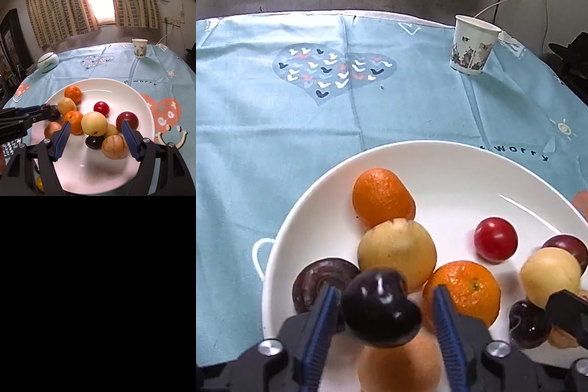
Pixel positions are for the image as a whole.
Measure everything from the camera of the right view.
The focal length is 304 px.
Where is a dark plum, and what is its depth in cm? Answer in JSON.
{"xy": [378, 310], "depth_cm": 10.9}
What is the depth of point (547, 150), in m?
0.33
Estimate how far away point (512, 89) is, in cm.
41.0
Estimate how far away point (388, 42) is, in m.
0.43
